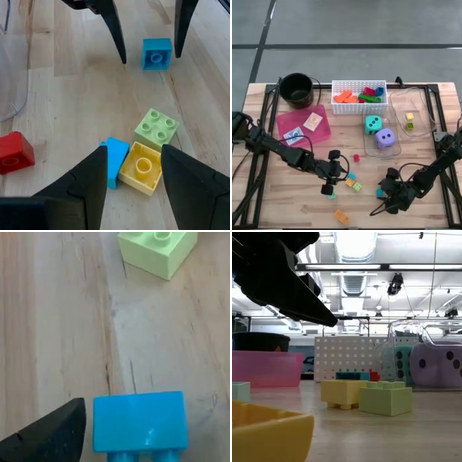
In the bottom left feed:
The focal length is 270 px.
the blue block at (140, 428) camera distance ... 3.5 inches
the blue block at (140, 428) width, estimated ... 0.8 inches
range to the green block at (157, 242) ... 5.2 inches
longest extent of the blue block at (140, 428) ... 1.2 inches
